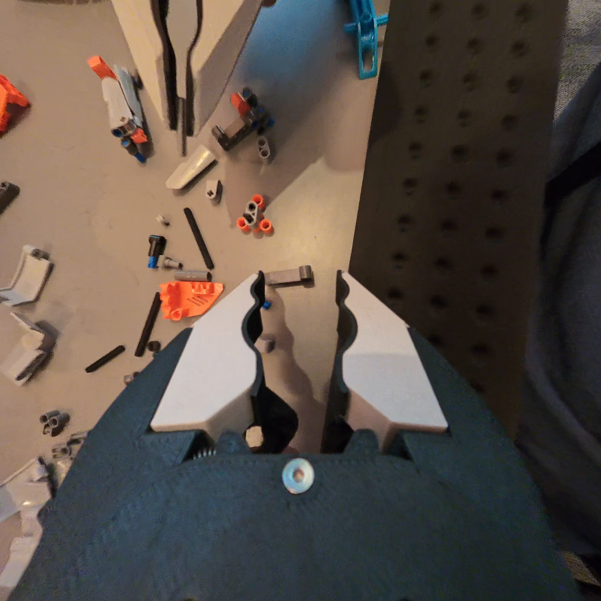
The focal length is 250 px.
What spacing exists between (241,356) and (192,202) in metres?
0.146

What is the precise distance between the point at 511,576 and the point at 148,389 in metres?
0.083

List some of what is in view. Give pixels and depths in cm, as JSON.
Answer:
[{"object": "grey beam", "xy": [289, 275], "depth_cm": 16.4}, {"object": "table", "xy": [81, 211], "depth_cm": 19.1}]

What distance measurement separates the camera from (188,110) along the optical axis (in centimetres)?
10.9

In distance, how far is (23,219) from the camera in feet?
0.644

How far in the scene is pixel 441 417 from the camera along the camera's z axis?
63 millimetres

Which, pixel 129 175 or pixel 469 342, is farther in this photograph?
pixel 129 175

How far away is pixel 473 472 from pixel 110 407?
3.44 inches

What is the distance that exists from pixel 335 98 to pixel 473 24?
8.3cm

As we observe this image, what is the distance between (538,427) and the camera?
0.174 m

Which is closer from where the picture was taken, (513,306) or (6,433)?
(513,306)

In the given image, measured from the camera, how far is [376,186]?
151 millimetres

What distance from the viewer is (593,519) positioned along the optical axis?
198 mm

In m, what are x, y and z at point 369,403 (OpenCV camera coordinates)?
(0.018, 0.027, 0.066)

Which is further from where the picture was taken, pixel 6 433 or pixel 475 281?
pixel 6 433

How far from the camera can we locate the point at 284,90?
0.178m

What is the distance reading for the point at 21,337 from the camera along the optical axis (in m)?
0.190

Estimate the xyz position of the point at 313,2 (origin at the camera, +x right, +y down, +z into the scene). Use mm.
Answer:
(9, -212, 179)
